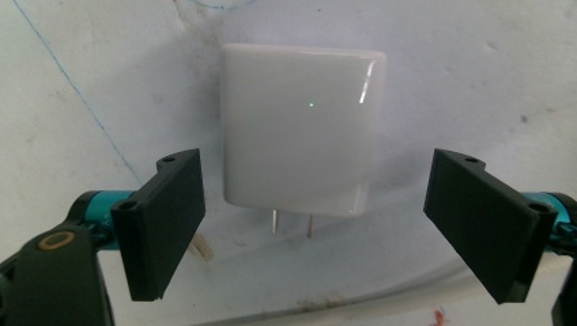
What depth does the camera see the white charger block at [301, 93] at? About 0.09 metres
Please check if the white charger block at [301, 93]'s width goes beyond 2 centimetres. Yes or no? Yes
